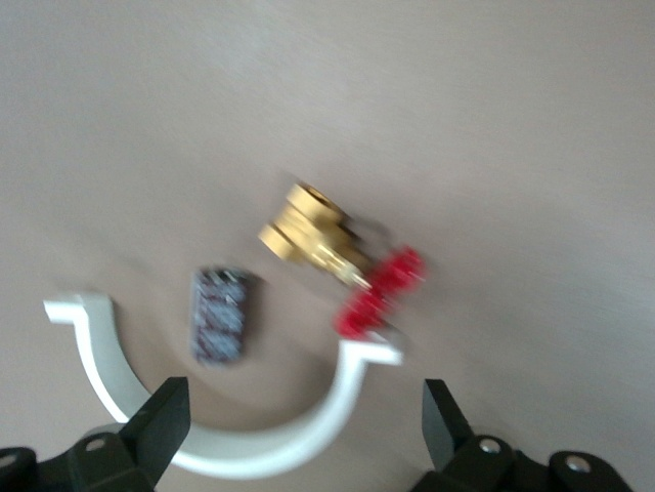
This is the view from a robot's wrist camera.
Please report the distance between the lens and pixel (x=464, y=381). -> Roughly 21.3 centimetres from the viewpoint.
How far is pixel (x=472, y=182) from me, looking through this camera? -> The camera is 19.3 centimetres from pixel (x=472, y=182).
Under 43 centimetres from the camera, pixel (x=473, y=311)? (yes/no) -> yes
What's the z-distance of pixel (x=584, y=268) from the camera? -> The camera is 19.2 centimetres from pixel (x=584, y=268).
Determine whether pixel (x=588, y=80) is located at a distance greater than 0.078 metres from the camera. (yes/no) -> yes
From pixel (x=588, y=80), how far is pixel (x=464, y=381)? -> It comes to 15.8 centimetres.
